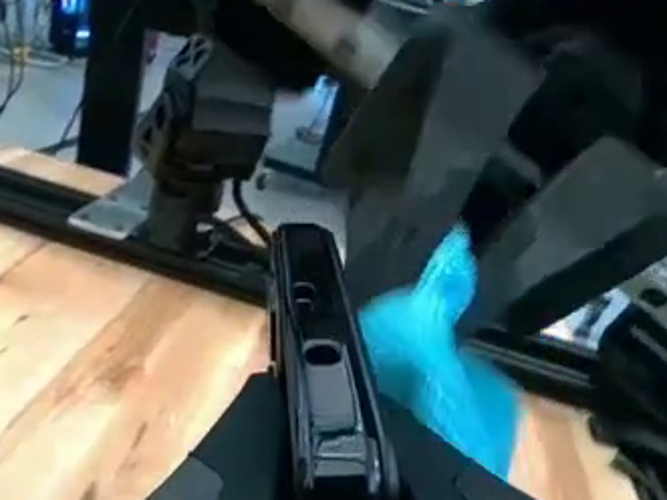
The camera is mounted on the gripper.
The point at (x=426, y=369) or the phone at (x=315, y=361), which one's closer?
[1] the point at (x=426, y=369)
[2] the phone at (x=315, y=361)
[2] the phone at (x=315, y=361)

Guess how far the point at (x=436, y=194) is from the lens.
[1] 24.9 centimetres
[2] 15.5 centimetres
[2] 15.5 centimetres

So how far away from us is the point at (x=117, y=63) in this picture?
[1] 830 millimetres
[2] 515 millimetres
[1] 830 millimetres

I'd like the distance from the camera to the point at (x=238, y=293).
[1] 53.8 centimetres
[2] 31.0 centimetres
[1] 53.8 centimetres

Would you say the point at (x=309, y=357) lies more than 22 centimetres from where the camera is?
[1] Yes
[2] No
[2] No

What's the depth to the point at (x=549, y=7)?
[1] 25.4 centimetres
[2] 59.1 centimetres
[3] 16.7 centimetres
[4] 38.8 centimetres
[3] 16.7 centimetres

